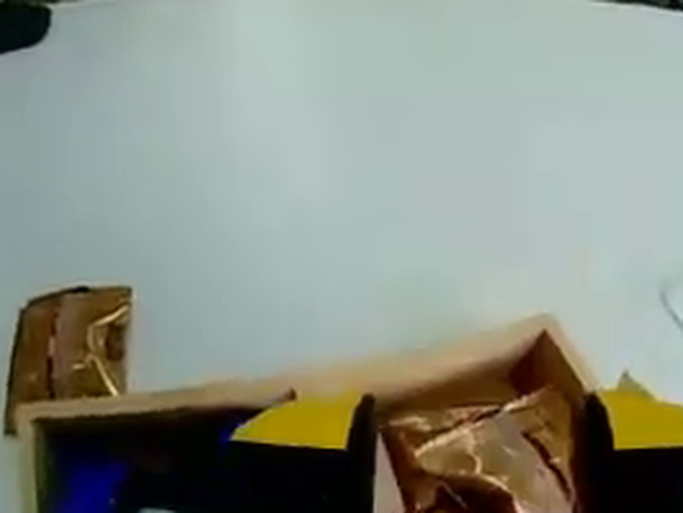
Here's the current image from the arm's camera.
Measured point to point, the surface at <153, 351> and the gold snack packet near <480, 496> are 6 inches apart.
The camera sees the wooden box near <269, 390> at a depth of 7 inches.
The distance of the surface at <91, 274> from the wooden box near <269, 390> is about 5 inches.
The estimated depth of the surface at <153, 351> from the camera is 9 inches.
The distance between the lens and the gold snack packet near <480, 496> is 7 inches.
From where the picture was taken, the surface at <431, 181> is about 13 inches away.
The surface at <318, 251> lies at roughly 11 inches from the camera.
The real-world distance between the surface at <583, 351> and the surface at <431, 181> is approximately 6 inches.
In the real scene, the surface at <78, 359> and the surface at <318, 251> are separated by 5 inches, point to point.
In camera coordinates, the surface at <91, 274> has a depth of 10 inches.
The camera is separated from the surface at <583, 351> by 10 inches.
